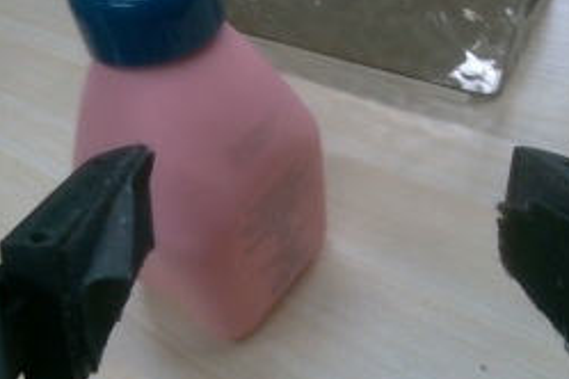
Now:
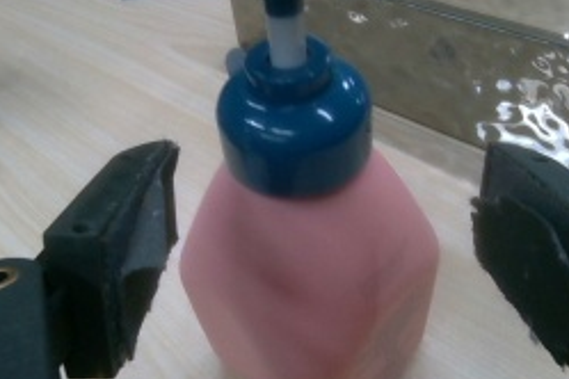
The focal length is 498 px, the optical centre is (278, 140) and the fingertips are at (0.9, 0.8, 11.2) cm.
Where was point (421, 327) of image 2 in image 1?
[321, 221]
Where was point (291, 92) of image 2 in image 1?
out of view
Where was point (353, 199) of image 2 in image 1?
[210, 69]
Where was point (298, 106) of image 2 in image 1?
out of view
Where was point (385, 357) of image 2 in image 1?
[278, 240]
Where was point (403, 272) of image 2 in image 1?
[274, 145]
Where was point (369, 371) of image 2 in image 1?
[260, 251]
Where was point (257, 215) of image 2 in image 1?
[117, 90]
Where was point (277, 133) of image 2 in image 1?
out of view
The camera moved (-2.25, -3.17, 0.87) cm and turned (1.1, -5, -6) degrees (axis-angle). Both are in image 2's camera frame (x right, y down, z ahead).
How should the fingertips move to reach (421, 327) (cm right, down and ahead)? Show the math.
Same point in image 1: (321, 221)
Lens distortion: small
Corrected for the turn = (321, 221) rotated by (-1.1, 5, 6) degrees = (356, 238)
Disparity in y = 238 - 327 = -89 px
Pixels from centre = 238 - 140 = 98 px
Depth = (focal length * move down - pixels from centre * move ahead) / disparity = (498 * (-3.17) - 98 * 0.87) / (-89) = (-1578.66 - 85.26) / (-89) = -1663.92 / (-89) = 18.7 cm
Right of the camera = (x - centre x) * depth / focal length = (421 - 278) * 18.7 / 498 = 5.4 cm
Down from the camera = (y - centre y) * depth / focal length = (327 - 140) * 18.7 / 498 = 7.0 cm
From the fingertips = (right, down, depth) - fingertips = (5.4, 7.0, 18.7) - (0.9, 0.8, 11.2) = (4.5, 6.2, 7.5) cm
Between the fingers? no
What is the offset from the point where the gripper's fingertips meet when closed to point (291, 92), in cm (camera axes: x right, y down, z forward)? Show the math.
Same point in image 1: out of view, so can't triangulate
Estimated depth ~ 10.8 cm
Right of the camera = (x - centre x) * depth / focal length = (291 - 278) * 10.8 / 498 = 0.3 cm
Down from the camera = (y - centre y) * depth / focal length = (92 - 140) * 10.8 / 498 = -1.0 cm
From the fingertips = (right, down, depth) - fingertips = (0.3, -1.0, 10.8) - (0.9, 0.8, 11.2) = (-0.6, -1.8, -0.4) cm
Between the fingers? no
